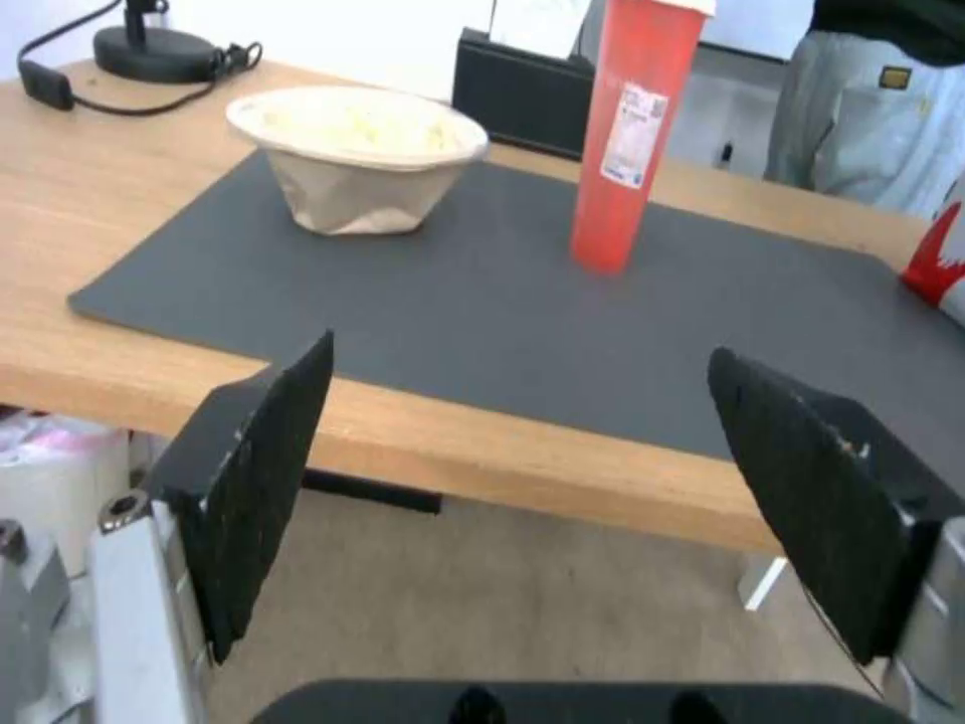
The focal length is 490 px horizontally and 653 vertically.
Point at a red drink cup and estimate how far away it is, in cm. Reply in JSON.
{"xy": [648, 43], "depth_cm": 36.3}
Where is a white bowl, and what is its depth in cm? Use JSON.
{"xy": [363, 159], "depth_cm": 33.9}
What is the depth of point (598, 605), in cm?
123.2
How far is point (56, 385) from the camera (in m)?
0.254
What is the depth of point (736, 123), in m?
2.857
